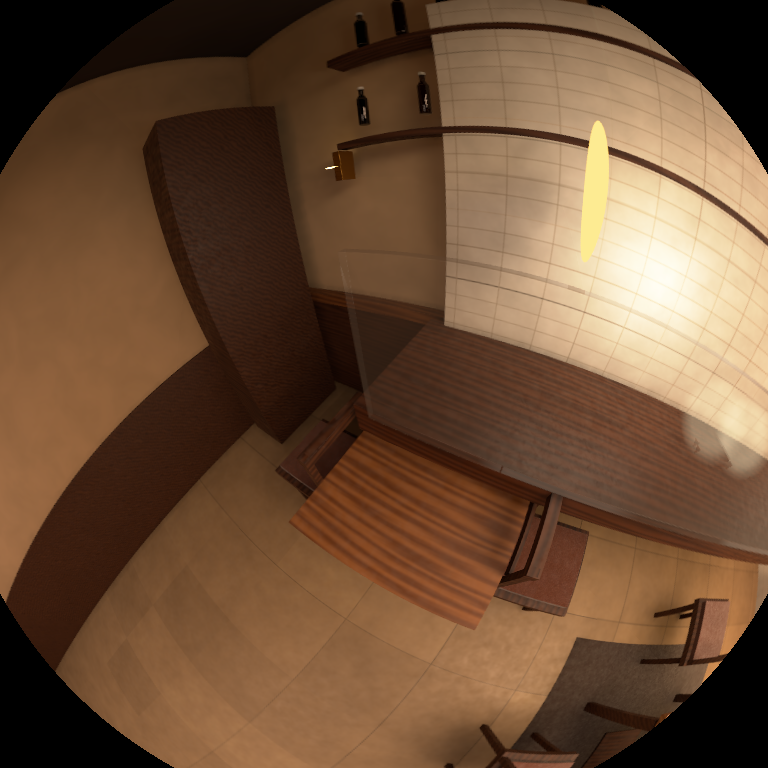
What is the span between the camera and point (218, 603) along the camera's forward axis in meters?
1.14

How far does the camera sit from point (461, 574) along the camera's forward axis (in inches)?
29.68

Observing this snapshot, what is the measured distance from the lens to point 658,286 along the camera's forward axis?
2.048 ft

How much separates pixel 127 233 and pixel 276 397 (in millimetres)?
1692

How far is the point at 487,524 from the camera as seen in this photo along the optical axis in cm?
88.3

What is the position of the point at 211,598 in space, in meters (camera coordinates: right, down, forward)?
(-1.248, 1.552, 1.159)

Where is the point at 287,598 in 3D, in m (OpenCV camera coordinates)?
(-0.630, 1.401, 1.239)

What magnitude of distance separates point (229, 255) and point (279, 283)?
447 millimetres

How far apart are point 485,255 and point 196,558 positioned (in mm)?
2789

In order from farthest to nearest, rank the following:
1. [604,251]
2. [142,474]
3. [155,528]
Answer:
1. [155,528]
2. [142,474]
3. [604,251]

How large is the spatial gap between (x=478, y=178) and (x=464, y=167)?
7.9 centimetres

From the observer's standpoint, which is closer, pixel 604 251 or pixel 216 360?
pixel 604 251

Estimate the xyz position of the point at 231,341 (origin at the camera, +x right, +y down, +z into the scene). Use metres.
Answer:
(-0.975, -0.272, 1.478)

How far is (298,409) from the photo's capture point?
7.373 ft

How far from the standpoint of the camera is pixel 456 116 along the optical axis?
665mm

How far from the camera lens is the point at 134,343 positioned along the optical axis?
120.0 cm

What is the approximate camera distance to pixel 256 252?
1.40m

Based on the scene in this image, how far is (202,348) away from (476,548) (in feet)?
7.14

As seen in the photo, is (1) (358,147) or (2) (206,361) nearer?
(1) (358,147)

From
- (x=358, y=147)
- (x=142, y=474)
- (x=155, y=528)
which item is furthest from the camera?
(x=155, y=528)

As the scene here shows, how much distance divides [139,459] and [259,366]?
129.1 centimetres

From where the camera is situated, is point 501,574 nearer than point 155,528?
Yes

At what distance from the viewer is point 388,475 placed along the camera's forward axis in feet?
3.60
